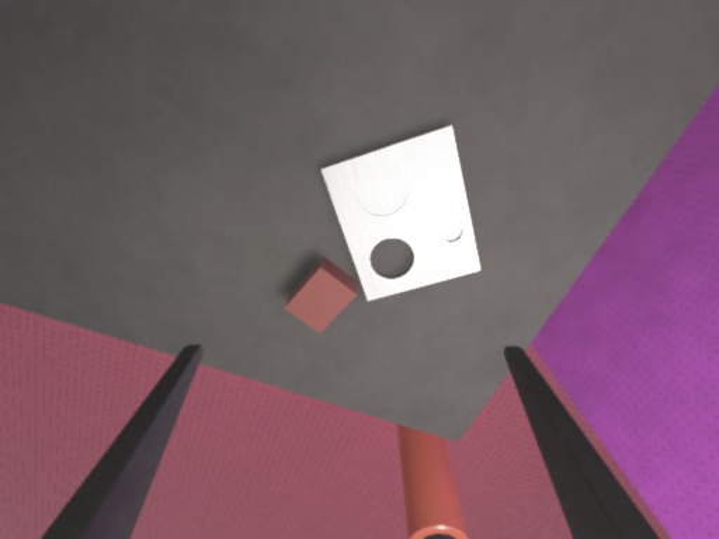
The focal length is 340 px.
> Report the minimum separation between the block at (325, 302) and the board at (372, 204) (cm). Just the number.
0.5
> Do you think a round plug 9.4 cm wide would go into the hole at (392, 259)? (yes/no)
No
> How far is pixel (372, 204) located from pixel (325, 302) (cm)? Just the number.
10.6
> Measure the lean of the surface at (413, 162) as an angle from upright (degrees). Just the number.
90
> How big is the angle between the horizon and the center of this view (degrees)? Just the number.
66
